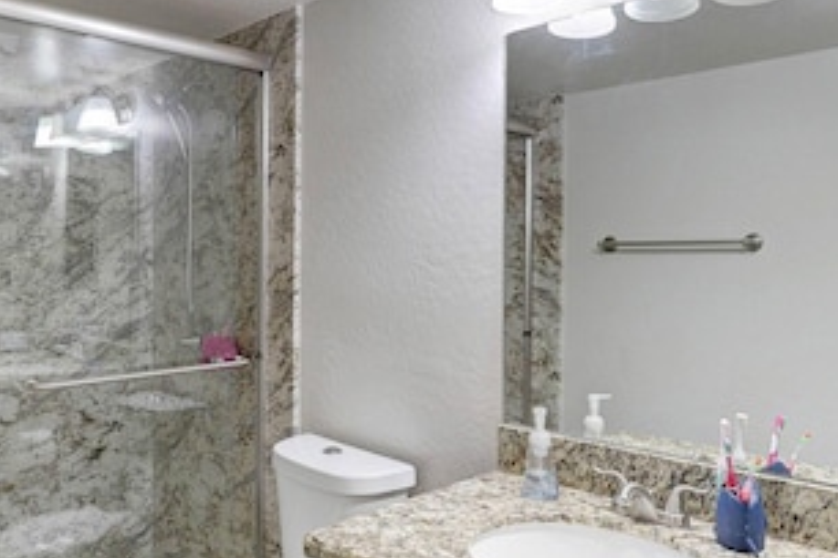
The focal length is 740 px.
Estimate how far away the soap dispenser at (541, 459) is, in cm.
158.5
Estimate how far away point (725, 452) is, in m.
1.387
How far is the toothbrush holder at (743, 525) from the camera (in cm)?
126.4
